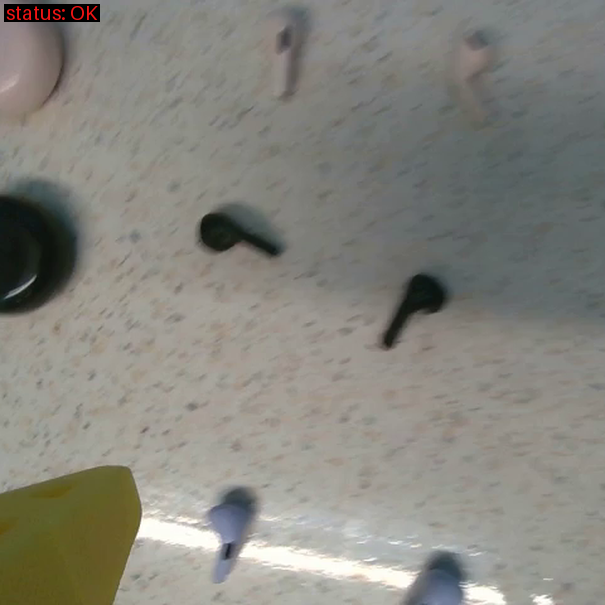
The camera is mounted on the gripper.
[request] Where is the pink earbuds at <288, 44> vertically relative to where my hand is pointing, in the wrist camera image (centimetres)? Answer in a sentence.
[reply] The TCP, moving up or down in the tool frame to center on the pink earbuds at <288, 44>, needs to go 8.0cm up.
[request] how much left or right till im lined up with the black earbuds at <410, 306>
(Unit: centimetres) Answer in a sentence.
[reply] I need to move sideways to line up with the black earbuds at <410, 306>, and the move is 1.2cm right.
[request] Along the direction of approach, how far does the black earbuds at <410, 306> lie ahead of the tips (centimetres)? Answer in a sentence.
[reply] The black earbuds at <410, 306> lie ahead of the gripper tips, along the gripper axis, by 9.6cm.
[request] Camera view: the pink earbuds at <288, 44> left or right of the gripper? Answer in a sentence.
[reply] To line up with the pink earbuds at <288, 44>, the gripper must shift left.
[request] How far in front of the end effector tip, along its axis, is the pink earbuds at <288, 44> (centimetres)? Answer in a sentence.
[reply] The approach-axis offset between the TCP and the pink earbuds at <288, 44> is 14.6cm.
